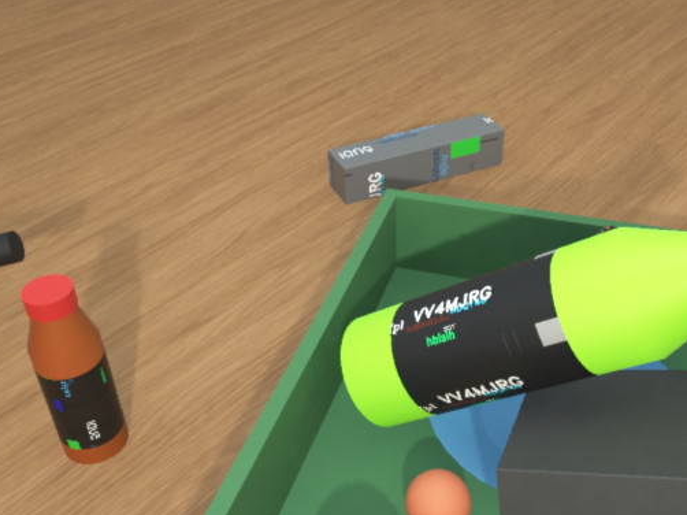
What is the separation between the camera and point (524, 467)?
1.366ft

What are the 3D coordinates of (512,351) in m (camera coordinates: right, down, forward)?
(0.094, 0.052, 0.453)

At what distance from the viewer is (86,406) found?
20.69 inches

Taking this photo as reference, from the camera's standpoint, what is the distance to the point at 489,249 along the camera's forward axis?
2.213 feet

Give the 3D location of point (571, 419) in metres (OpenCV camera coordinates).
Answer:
(0.131, 0.093, 0.464)

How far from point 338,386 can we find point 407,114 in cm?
45.9

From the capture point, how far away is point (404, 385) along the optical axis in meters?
0.50

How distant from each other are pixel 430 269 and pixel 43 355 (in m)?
0.33

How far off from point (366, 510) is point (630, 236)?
0.764 feet

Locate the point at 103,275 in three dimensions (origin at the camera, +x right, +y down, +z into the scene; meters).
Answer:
(-0.211, 0.016, 0.728)

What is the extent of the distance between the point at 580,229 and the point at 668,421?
221 mm

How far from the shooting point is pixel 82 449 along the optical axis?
546mm

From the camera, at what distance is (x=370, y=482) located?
52.7 cm

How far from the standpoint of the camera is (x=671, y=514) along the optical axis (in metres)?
0.39

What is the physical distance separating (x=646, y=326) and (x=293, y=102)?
66.5 cm

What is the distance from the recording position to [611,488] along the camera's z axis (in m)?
0.40

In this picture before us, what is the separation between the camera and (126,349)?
0.65 m
